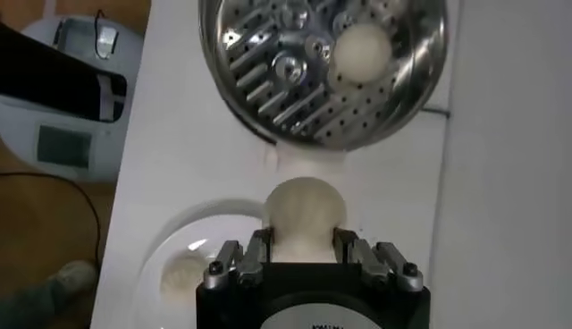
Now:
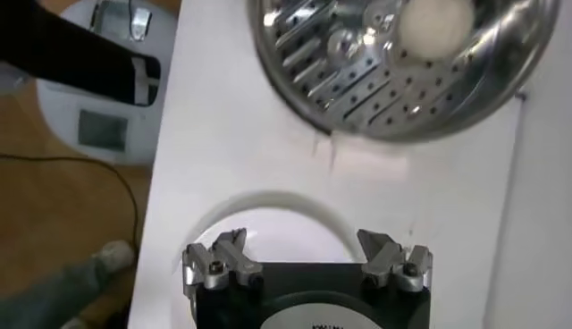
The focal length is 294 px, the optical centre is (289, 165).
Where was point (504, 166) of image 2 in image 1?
[435, 173]
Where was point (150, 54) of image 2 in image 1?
[116, 73]
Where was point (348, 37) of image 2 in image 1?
[292, 63]
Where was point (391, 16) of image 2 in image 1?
[328, 46]
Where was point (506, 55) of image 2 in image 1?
[420, 81]
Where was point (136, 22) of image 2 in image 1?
[101, 41]
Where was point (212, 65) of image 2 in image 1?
[175, 84]
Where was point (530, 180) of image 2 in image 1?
[456, 184]
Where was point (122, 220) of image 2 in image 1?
[84, 239]
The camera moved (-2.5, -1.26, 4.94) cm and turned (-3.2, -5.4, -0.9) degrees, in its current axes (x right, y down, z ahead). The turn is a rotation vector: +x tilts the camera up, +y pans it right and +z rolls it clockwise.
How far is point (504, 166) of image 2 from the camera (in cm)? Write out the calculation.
Match in image 1: (435, 173)
Lens distortion: small
With the camera's turn undone = (435, 173) rotated by (3.2, 5.4, 0.9) degrees = (471, 159)
Parallax in x = 471 - 504 = -33 px
Pixels from centre = 471 - 289 = 182 px
Depth = (focal length * move right - pixels from centre * move ahead) / parallax = (294 * (-2.5) - 182 * 4.94) / (-33) = (-735 - 899.08) / (-33) = -1634.08 / (-33) = 49.5 cm
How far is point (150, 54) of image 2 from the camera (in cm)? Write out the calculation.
Match in image 1: (116, 73)
Lens distortion: small
With the camera's turn undone = (116, 73) rotated by (3.2, 5.4, 0.9) degrees = (150, 57)
Parallax in y = 57 - 54 = 3 px, too small to triangulate
Estimated depth: about 98.3 cm
